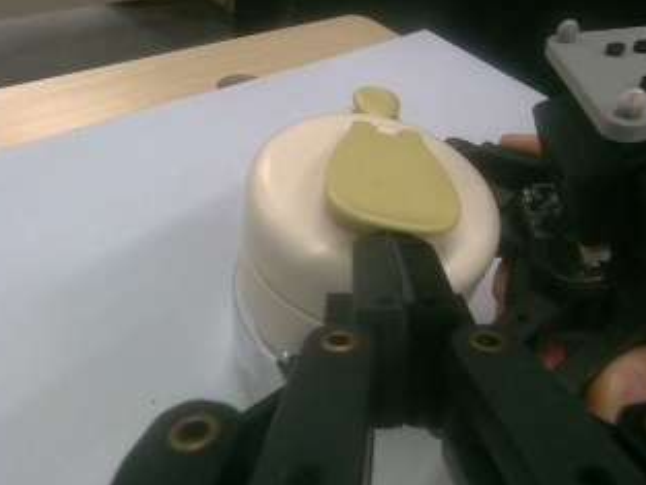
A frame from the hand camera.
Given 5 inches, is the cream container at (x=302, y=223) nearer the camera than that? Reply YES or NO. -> YES
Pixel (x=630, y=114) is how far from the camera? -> About 3.5 inches.
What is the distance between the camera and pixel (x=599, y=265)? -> Roughly 4.9 inches from the viewpoint.
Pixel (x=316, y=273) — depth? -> The camera is 3.8 inches from pixel (x=316, y=273).
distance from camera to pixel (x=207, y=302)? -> Pixel (x=207, y=302) sits about 9.0 inches away.
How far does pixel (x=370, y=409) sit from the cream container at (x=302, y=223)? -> Straight line: 2.0 inches.
